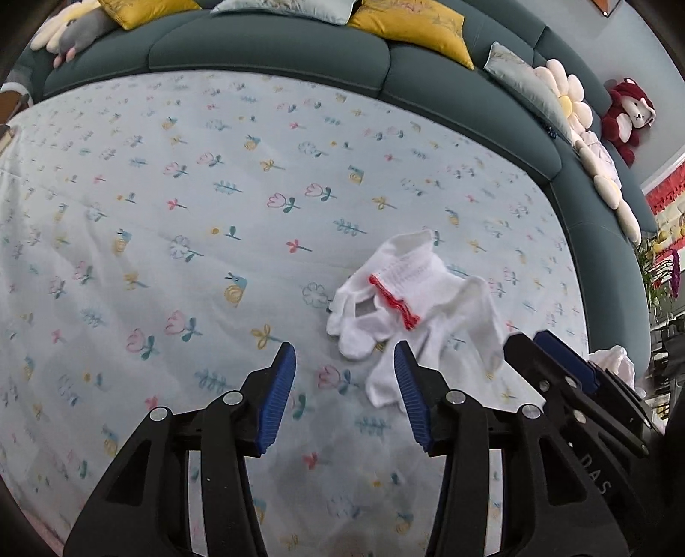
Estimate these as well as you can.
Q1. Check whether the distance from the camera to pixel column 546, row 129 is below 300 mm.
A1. No

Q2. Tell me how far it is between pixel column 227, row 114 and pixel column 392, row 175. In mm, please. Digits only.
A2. 175

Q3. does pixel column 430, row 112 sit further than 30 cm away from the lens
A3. Yes

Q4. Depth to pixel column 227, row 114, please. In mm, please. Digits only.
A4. 207

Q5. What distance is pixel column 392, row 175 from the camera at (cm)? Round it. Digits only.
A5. 23

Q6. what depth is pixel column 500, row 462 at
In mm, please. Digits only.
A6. 148

